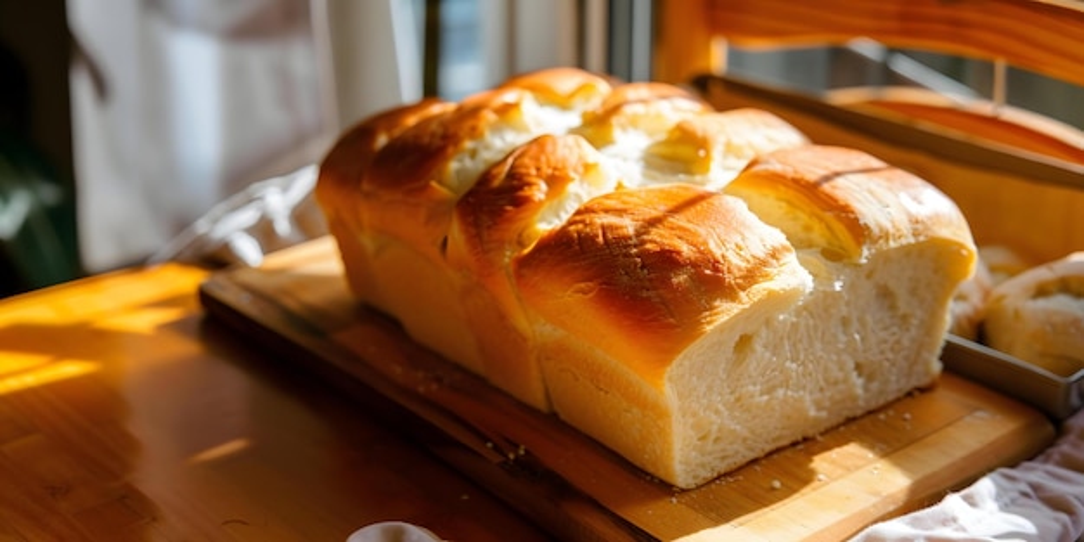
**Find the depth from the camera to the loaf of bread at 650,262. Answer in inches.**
27.1 inches

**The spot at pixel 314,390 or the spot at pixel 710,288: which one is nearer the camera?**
The spot at pixel 710,288

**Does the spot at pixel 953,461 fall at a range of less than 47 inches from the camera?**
Yes

